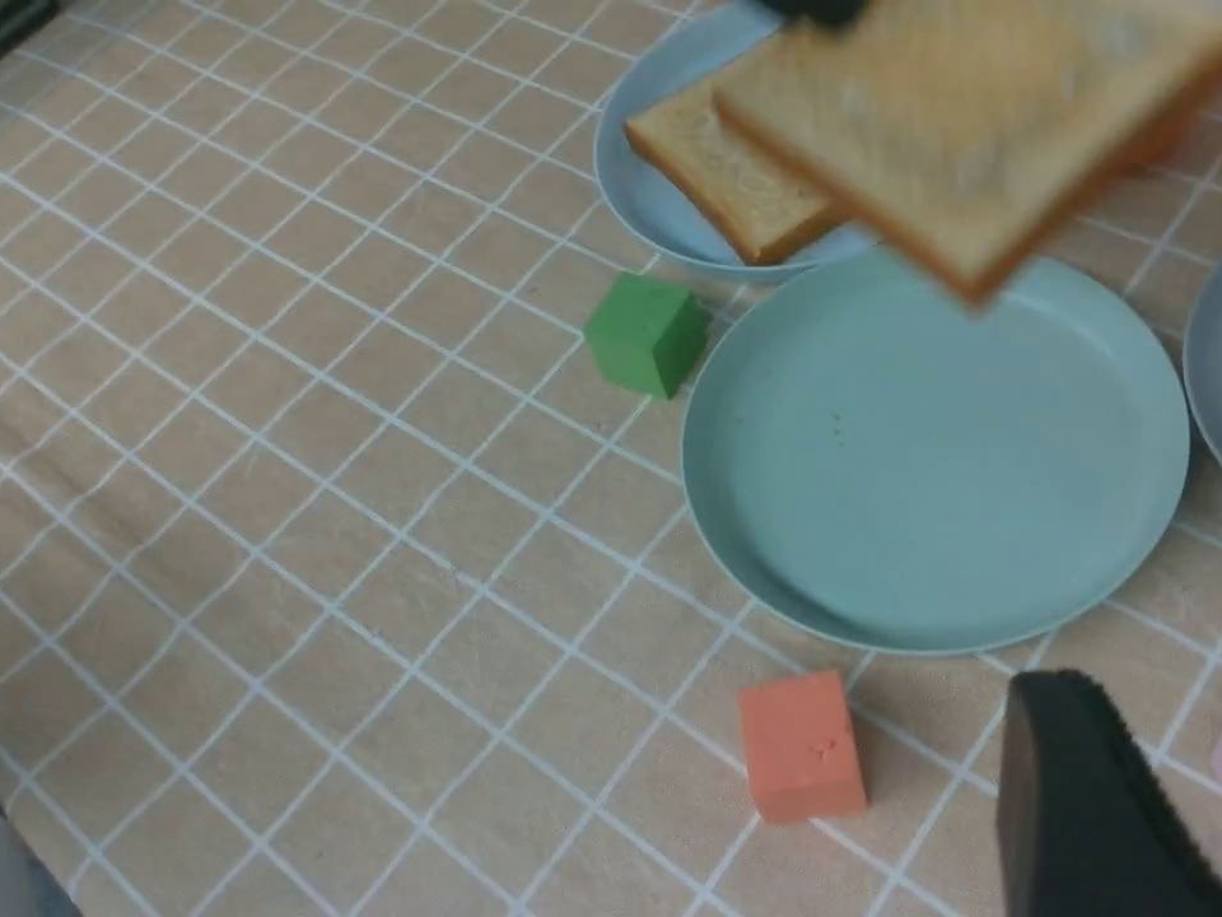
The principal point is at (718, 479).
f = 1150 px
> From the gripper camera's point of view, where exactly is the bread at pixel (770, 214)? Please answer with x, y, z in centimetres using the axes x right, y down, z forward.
(2.3, -11.8, 51.3)
